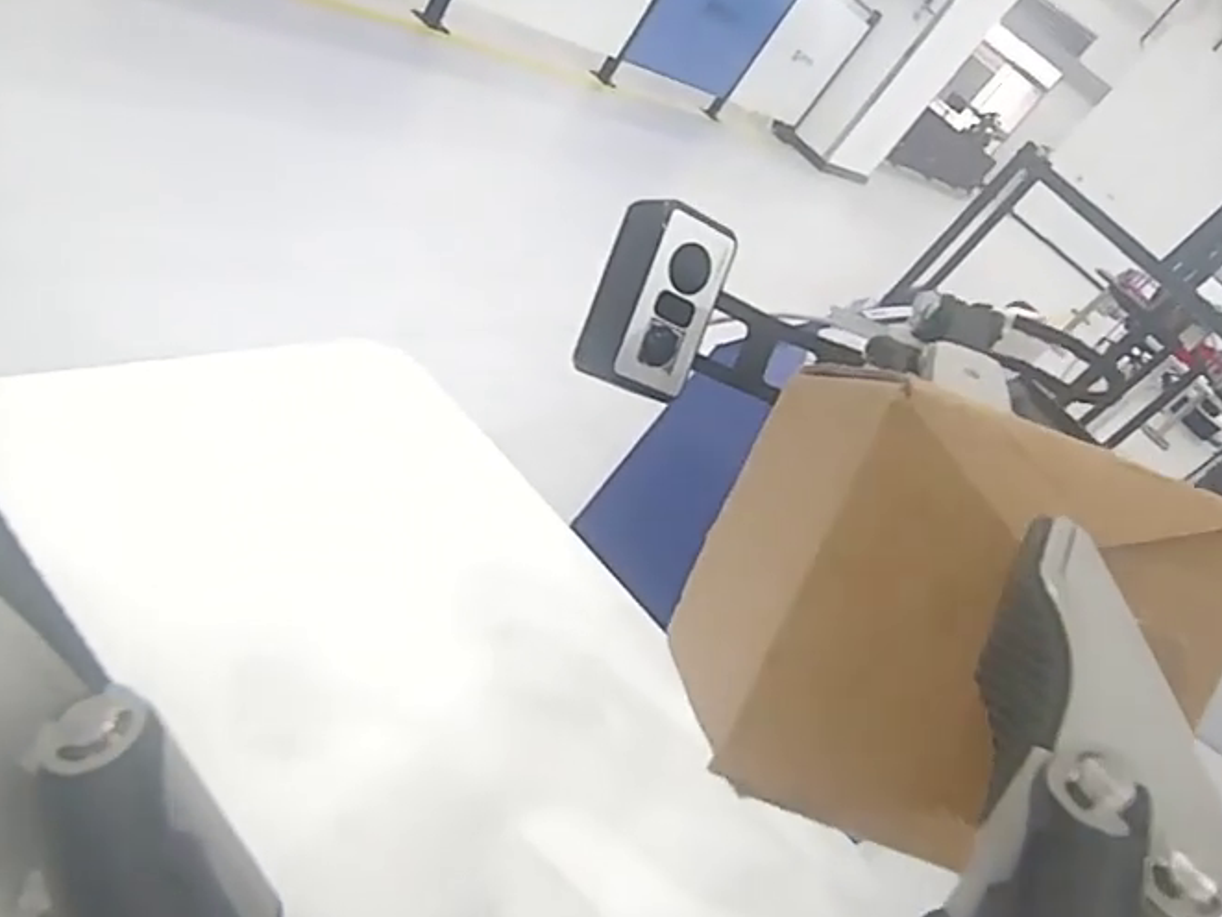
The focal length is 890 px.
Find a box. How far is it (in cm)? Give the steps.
Pixel: (866, 538)
Endpoints: (872, 840), (1041, 427)
Size in the image = sqrt((1041 - 872)^2 + (840 - 427)^2) = 446 px
Real size: about 8.0 cm
Distance from the camera = focal length * real size / size in the image = 890 * 8.0 / 446 = 16.0 cm
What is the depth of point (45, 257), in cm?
163.0
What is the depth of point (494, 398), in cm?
218.2
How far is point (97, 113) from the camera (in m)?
2.03
